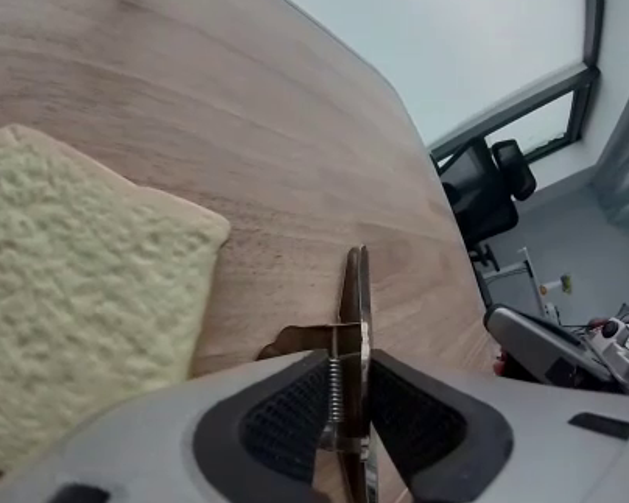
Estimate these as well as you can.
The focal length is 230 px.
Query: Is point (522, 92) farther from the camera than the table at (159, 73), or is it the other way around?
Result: point (522, 92)
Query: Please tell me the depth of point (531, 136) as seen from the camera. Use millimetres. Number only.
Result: 1225
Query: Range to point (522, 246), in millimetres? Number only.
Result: 2186
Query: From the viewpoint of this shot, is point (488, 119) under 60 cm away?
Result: no
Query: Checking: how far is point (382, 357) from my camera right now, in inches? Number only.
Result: 3.9
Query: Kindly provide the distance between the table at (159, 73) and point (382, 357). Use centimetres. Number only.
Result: 20.2
